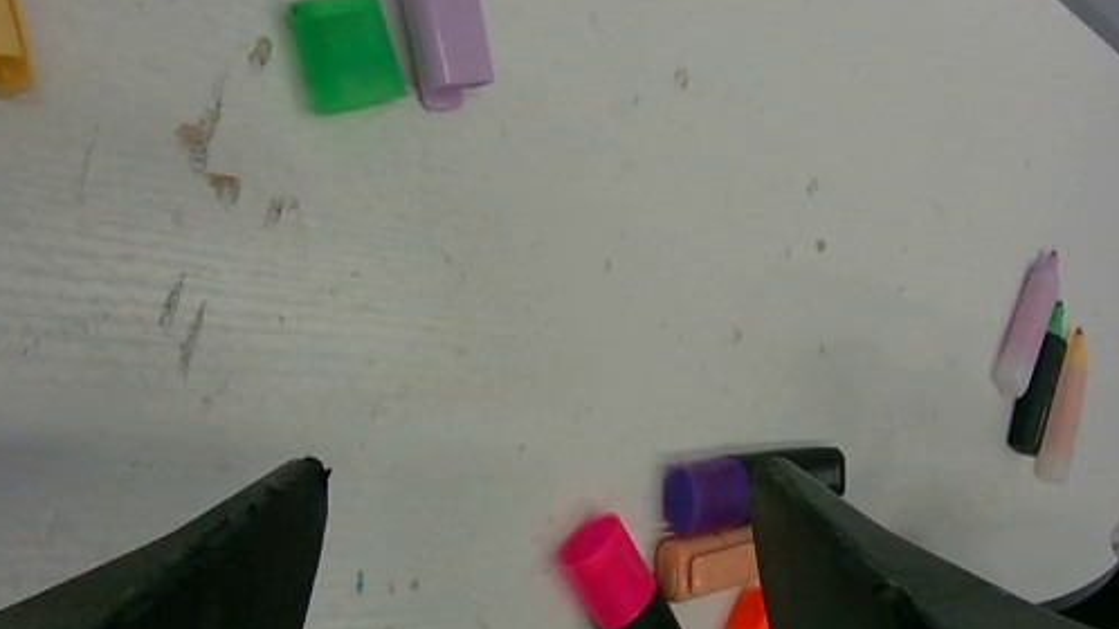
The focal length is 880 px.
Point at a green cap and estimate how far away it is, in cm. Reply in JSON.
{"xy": [342, 34], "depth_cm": 23.8}
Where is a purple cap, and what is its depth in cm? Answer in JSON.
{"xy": [706, 495], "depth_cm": 32.7}
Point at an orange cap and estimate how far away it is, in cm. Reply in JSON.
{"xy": [747, 625], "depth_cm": 35.2}
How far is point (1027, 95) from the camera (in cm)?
53.4
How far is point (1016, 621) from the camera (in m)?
0.081
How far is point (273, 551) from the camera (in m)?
0.120
